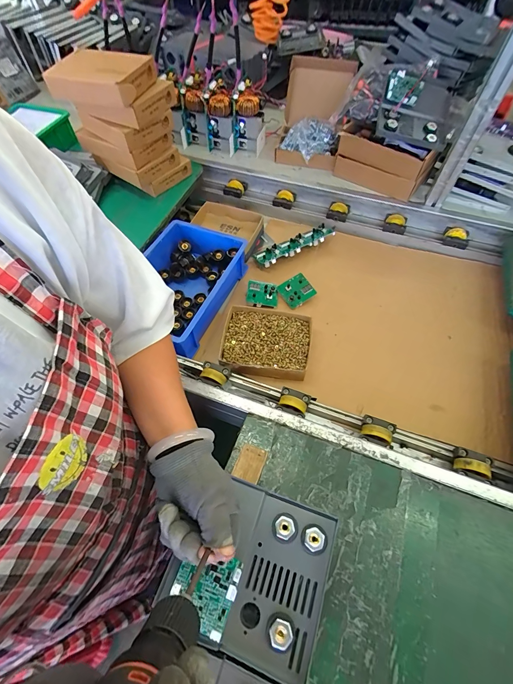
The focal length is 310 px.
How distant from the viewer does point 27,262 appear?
18.7 centimetres

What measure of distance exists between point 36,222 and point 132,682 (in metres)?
0.240

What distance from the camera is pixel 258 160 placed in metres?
0.890

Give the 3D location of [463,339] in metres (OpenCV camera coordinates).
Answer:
(0.427, -0.004, 0.630)

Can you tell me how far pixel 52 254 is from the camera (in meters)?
0.201

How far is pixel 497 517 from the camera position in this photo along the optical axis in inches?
16.21

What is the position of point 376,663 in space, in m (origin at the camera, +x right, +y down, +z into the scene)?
(0.132, 0.354, 0.337)

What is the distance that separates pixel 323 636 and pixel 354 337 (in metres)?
0.475

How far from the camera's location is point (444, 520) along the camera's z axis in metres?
0.408

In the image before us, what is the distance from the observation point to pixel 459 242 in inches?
29.34

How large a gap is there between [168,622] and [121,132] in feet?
2.613

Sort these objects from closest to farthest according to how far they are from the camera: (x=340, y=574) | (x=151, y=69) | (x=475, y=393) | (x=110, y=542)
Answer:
(x=110, y=542) < (x=340, y=574) < (x=475, y=393) < (x=151, y=69)

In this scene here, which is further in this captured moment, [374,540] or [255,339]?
[255,339]

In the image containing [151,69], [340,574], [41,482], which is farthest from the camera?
[151,69]

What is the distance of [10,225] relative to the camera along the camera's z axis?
0.177 m

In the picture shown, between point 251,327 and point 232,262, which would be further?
point 232,262

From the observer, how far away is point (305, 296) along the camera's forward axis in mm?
683

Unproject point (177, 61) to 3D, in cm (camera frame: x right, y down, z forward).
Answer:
(-24.3, -86.6, 94.6)

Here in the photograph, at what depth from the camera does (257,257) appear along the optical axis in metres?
0.745

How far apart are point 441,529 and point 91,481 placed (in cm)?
43.0

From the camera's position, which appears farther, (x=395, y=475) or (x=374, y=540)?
(x=395, y=475)

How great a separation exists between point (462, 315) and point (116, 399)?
70.2cm

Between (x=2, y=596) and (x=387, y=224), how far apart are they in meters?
0.894
